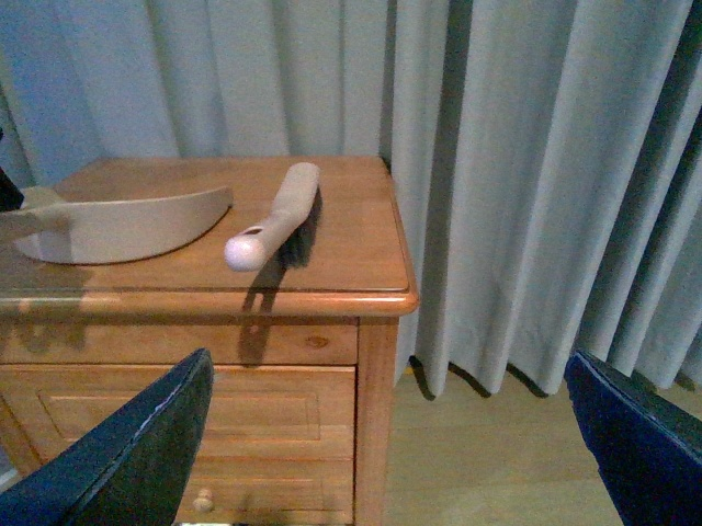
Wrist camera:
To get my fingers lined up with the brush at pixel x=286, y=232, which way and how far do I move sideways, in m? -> left by 0.058m
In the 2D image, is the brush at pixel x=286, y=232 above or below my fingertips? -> above
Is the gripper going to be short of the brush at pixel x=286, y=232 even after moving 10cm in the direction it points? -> yes
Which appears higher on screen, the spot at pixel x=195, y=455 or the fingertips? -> the fingertips
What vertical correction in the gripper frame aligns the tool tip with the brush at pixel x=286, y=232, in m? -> down by 0.076m
